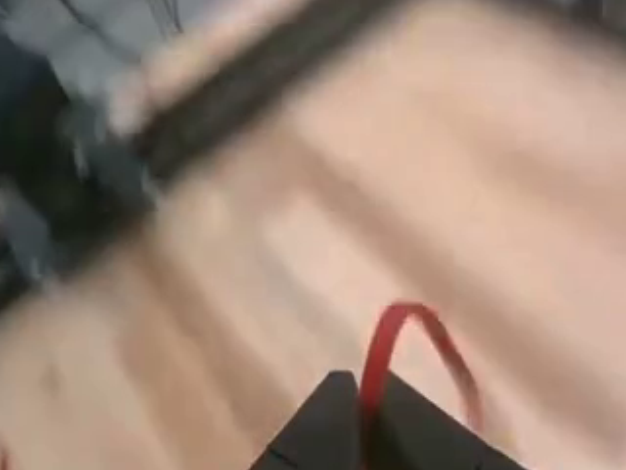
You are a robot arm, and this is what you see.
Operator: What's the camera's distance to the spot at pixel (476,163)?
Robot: I'd say 438 mm.
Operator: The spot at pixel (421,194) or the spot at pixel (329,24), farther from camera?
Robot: Looks like the spot at pixel (329,24).
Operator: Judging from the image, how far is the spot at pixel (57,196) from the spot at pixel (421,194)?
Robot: Looks like 270 mm.
